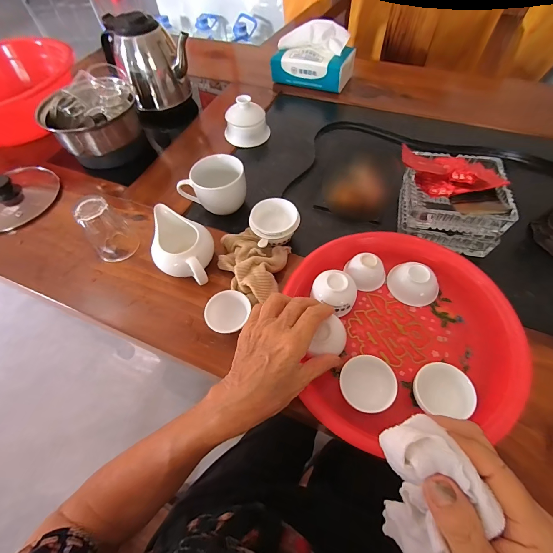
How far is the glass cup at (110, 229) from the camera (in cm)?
42.1
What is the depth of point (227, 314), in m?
0.348
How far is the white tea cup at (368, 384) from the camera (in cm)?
31.1
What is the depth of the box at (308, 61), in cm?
63.1
